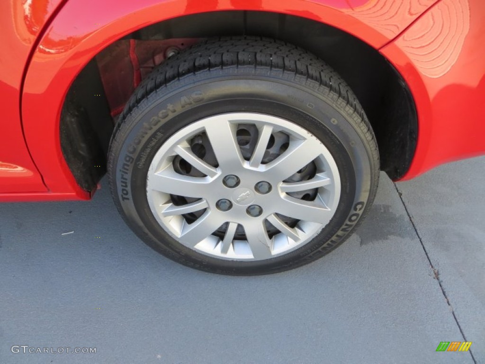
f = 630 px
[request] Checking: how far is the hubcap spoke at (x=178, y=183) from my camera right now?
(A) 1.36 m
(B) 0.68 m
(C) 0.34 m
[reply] (A)
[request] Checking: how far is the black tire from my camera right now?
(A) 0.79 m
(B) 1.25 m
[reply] (B)
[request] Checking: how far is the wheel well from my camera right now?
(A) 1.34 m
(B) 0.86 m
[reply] (A)
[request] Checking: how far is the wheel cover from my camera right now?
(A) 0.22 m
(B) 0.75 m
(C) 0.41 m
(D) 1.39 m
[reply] (D)
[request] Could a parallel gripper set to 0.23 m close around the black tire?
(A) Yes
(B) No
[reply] (B)
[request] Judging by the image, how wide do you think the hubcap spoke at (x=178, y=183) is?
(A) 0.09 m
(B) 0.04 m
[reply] (B)
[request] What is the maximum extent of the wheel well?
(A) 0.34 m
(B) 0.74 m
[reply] (B)
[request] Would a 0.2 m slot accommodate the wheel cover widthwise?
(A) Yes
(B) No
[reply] (B)
